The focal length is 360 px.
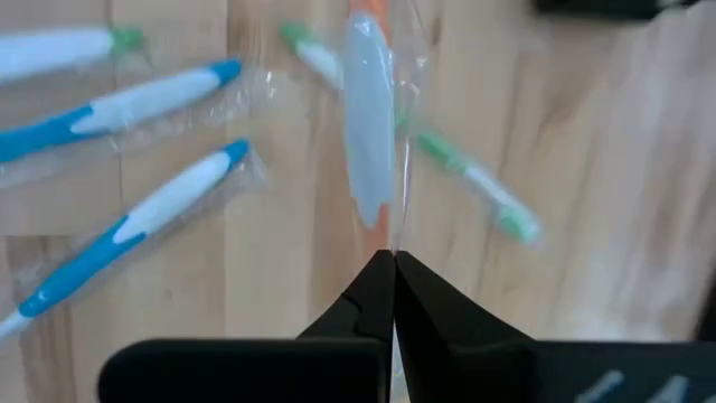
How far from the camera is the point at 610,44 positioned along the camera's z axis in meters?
0.224

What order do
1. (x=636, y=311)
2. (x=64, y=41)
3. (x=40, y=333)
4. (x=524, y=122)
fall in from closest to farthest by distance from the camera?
(x=64, y=41) → (x=40, y=333) → (x=524, y=122) → (x=636, y=311)

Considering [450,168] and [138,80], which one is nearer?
[138,80]

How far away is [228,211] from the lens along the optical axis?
17.8cm

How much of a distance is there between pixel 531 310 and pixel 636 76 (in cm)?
17.1

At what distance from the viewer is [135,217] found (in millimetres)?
160

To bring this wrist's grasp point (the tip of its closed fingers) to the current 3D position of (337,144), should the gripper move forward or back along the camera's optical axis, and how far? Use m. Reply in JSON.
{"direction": "forward", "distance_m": 0.078}

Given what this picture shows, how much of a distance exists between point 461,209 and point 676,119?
18.0 centimetres

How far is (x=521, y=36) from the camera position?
0.204 m

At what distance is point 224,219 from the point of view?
0.586 feet

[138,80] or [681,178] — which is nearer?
[138,80]

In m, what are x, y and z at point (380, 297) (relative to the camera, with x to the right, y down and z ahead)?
(0.005, 0.019, 0.074)

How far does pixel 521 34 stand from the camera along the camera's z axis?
20.4cm

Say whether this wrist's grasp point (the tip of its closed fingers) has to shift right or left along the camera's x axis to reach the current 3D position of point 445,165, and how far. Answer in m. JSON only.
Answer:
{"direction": "right", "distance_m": 0.040}

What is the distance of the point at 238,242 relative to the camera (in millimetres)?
183

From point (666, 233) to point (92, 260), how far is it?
379mm

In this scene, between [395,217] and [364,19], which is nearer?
[364,19]

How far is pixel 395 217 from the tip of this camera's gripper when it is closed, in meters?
0.099

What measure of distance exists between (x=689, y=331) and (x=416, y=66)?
1.151 ft

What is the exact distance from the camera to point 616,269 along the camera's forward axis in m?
0.275

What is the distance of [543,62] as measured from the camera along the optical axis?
0.212m

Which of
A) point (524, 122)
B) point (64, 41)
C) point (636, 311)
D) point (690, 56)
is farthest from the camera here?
point (636, 311)

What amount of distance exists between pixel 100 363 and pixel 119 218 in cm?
7.5

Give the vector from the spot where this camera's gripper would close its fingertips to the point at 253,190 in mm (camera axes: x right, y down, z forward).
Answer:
(-62, -25, 71)

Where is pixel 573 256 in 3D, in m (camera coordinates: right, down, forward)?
(0.153, 0.038, 0.258)

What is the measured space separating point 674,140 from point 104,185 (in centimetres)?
35.7

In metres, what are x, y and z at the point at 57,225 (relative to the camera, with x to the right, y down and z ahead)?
(-0.131, 0.010, 0.157)
